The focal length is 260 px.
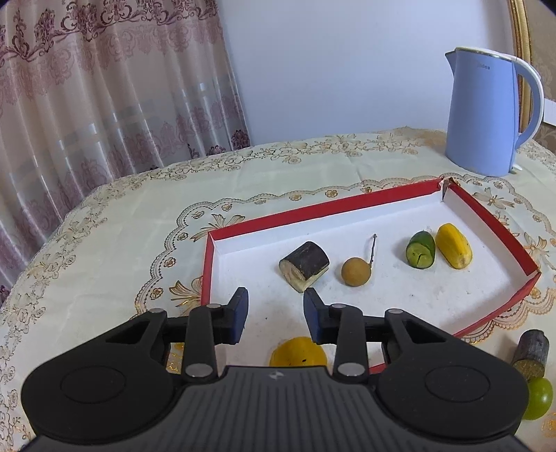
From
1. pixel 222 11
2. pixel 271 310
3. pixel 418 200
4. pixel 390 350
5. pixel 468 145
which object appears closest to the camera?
pixel 390 350

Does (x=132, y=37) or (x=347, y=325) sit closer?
(x=347, y=325)

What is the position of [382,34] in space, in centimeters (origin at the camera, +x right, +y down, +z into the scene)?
(44.5, -82.6, 79.3)

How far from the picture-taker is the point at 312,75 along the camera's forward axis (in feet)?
3.338

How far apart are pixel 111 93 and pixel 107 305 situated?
0.828 metres

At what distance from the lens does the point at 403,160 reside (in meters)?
0.426

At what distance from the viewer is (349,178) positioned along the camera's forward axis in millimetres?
403

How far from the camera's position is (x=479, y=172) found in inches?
14.18

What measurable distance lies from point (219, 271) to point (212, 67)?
116.1cm

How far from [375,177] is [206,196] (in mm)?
284

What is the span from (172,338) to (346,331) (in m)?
0.063

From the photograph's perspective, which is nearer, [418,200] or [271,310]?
[271,310]

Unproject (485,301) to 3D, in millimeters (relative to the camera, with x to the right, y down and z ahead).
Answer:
(202, 68, 183)

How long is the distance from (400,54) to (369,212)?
993 mm

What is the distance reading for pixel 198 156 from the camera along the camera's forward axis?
1144 mm

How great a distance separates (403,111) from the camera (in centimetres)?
99.2

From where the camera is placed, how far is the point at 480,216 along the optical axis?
0.242 m

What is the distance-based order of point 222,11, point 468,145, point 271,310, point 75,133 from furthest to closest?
1. point 222,11
2. point 75,133
3. point 468,145
4. point 271,310

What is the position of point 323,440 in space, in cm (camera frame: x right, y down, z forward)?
(0.9, 4.1, 3.9)

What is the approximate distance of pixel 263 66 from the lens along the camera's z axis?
1055 mm

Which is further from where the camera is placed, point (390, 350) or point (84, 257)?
point (84, 257)

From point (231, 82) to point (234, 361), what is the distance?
1281 mm

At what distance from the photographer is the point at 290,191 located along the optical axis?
15.81 inches
